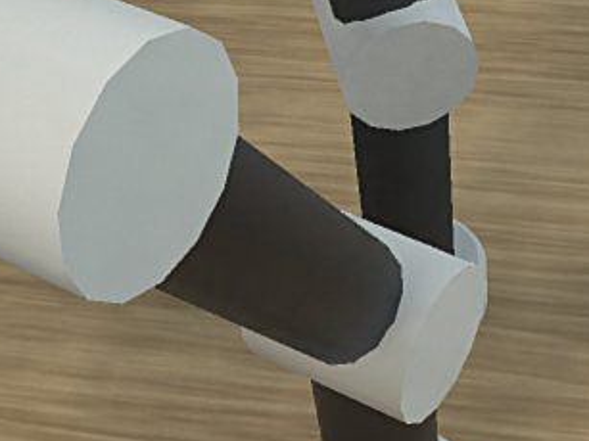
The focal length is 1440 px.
Find the depth of pixel (108,163).
a: 50 cm b: 31 cm
b

Is pixel (444,144) set back farther from the camera than pixel (438,348)?
a: Yes b: No
a

So how far away from us is pixel (365,417) in this picture?
a: 56 cm b: 29 cm
a

